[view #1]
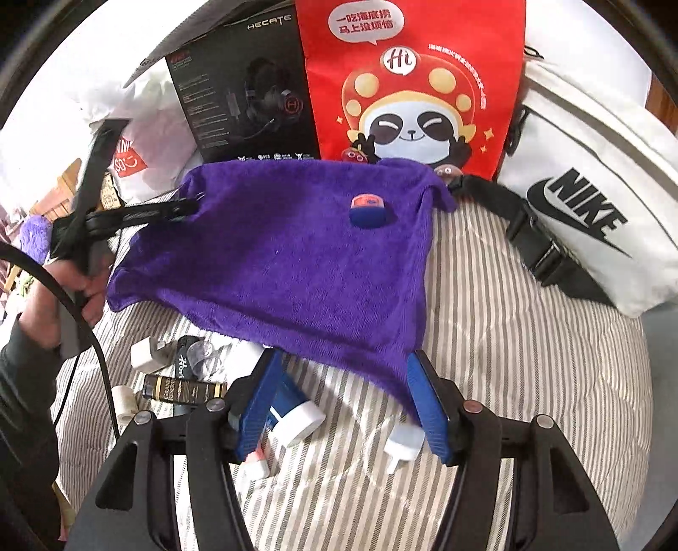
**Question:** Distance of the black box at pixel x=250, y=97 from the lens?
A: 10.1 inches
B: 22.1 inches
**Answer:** A

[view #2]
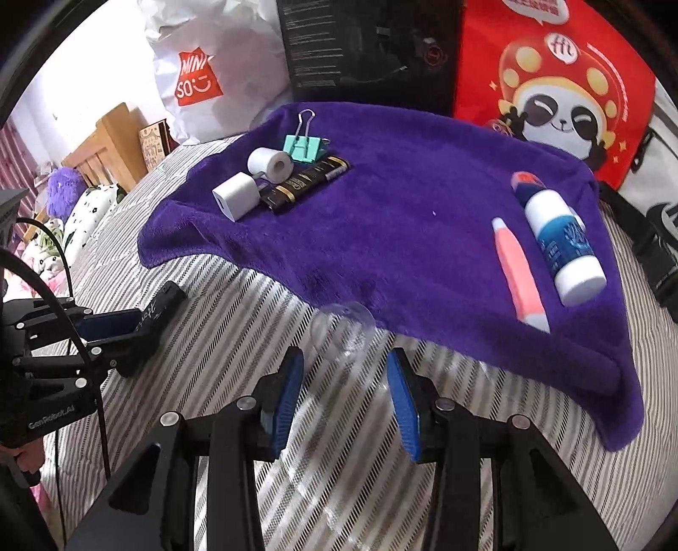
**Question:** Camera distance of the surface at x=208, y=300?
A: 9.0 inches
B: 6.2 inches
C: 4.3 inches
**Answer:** B

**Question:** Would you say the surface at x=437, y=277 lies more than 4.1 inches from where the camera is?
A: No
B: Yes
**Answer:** B

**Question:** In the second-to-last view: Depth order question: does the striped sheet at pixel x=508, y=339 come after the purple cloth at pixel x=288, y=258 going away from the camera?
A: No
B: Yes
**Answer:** A

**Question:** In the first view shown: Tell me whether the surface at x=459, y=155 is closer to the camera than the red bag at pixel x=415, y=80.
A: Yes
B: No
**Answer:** B

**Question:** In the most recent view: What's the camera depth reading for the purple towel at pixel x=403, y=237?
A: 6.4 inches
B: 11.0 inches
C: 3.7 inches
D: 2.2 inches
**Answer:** A

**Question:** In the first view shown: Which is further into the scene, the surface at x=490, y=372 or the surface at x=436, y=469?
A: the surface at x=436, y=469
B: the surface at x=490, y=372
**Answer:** B

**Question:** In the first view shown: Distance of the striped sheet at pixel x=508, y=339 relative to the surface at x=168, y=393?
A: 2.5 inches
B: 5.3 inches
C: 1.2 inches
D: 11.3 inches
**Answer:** D

